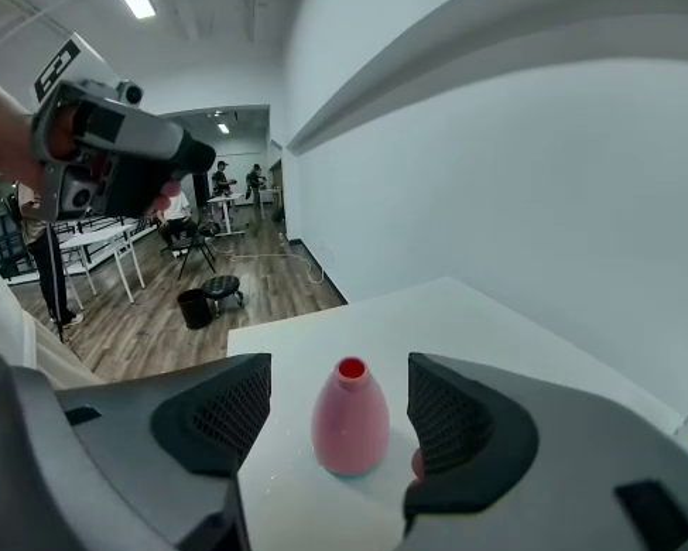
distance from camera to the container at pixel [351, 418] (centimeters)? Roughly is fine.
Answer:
17 centimeters.
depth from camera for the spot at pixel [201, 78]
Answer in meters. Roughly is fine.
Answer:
1.88 meters.
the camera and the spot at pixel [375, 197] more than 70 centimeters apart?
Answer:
Yep.
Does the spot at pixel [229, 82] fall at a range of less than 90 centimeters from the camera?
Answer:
Nope.
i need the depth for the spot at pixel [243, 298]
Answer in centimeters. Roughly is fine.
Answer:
193 centimeters.
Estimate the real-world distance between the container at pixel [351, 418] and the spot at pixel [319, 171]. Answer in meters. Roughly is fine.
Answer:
2.04 meters.
